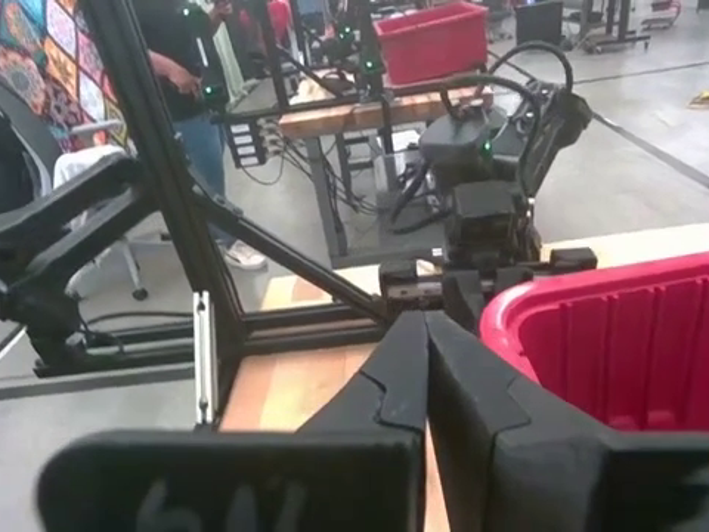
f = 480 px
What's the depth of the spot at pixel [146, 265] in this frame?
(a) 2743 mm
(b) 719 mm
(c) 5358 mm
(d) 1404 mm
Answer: (a)
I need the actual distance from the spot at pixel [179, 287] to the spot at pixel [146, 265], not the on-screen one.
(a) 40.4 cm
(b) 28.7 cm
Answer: (a)
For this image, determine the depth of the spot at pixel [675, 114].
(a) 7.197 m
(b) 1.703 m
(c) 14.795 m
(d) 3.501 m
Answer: (d)
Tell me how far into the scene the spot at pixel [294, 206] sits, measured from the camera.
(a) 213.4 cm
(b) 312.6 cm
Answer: (b)
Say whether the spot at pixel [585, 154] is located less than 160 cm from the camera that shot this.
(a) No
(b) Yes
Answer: (a)
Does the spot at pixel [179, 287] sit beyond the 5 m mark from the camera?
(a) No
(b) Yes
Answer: (a)
